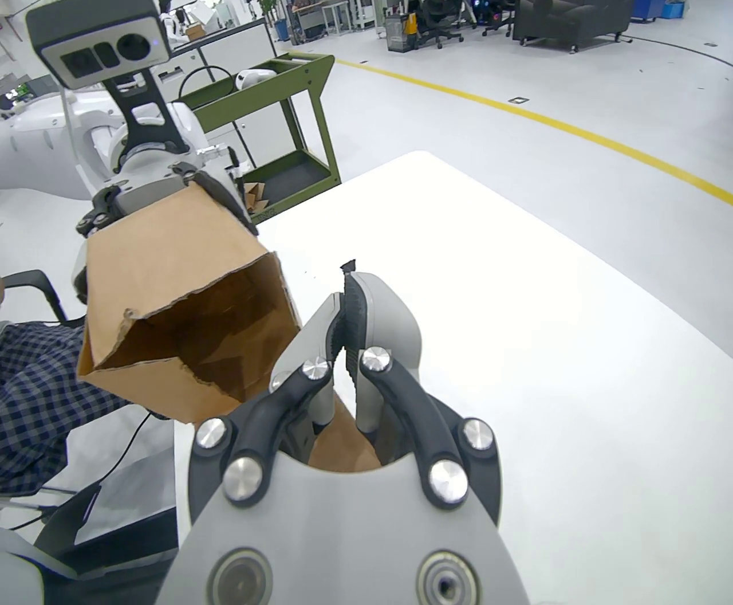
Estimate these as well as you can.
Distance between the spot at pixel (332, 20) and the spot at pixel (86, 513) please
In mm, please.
~5990 mm

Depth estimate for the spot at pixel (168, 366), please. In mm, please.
~116 mm

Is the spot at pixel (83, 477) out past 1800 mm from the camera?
no

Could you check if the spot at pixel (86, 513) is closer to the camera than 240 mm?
no

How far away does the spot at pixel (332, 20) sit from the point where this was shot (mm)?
~4068 mm

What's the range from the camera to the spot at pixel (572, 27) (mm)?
~2033 mm

